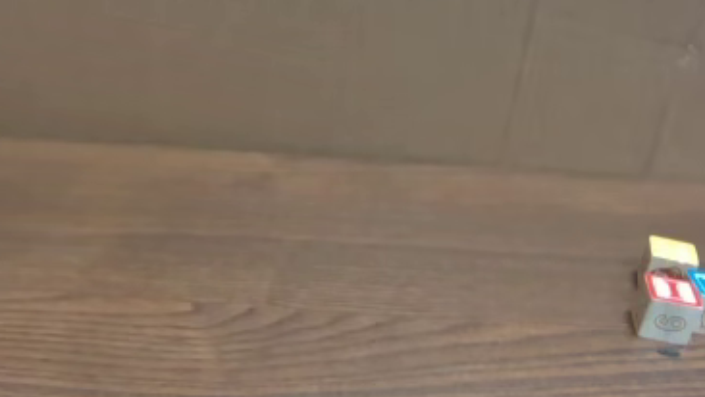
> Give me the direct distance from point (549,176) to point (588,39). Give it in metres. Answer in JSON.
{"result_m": 0.127}
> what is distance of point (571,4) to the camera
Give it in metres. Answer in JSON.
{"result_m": 0.568}
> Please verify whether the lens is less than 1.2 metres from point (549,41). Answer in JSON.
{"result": true}
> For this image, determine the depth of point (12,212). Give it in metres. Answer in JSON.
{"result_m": 0.472}
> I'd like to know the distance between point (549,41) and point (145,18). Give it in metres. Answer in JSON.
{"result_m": 0.368}
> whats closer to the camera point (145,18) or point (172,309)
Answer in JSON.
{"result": "point (172,309)"}
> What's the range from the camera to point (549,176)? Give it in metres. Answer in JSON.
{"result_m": 0.613}
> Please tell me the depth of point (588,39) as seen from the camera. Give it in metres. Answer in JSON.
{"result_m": 0.582}
